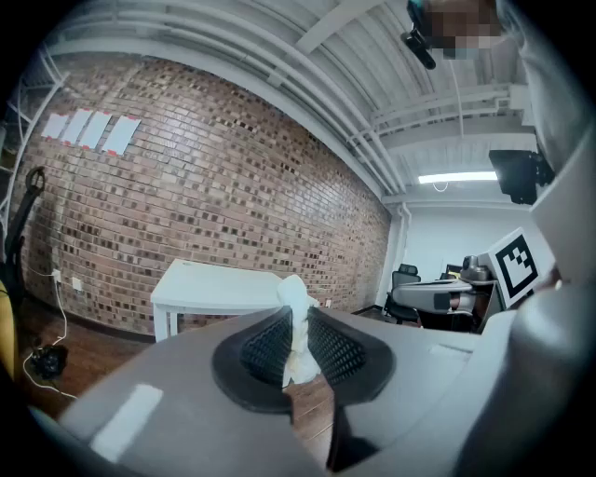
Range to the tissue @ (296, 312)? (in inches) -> That's 4 in.
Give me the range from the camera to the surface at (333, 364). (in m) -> Close to 0.07 m.
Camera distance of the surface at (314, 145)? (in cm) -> 148 cm.
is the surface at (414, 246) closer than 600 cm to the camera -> Yes.
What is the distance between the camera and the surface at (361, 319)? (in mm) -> About 78 mm.
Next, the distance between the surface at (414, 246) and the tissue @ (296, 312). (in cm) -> Close to 355 cm.
